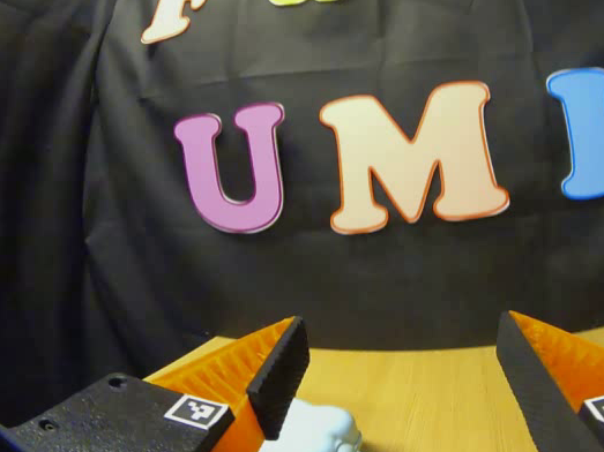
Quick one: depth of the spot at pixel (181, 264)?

about 36.7 inches

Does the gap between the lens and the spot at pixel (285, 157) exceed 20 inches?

yep

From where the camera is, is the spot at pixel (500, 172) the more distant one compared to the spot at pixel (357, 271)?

nope

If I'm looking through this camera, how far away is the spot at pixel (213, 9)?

about 32.4 inches

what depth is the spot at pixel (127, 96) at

about 36.1 inches

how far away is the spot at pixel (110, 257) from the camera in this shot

about 40.7 inches

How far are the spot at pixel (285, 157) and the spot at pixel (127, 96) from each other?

about 21.9 inches

